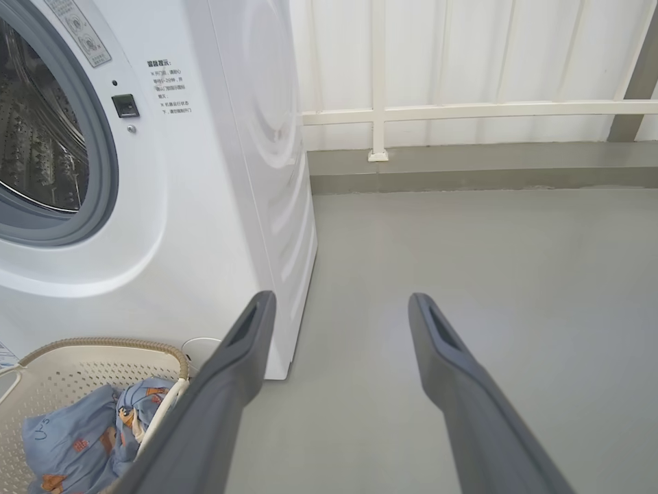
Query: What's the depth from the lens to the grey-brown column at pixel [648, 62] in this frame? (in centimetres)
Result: Its depth is about 94.1 cm.
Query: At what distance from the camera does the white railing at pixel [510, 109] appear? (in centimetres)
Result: Maybe 105.3 cm.
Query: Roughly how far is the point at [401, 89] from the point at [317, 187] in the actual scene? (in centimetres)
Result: About 41.6 cm apart.
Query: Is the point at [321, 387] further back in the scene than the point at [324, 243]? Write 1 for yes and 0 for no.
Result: 0
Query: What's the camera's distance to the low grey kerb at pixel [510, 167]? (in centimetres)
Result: 104.5 cm.
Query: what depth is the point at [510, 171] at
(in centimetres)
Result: 104.4 cm from the camera.
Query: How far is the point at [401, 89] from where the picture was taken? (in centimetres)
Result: Approximately 109.5 cm.
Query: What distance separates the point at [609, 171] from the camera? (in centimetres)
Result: About 100.2 cm.
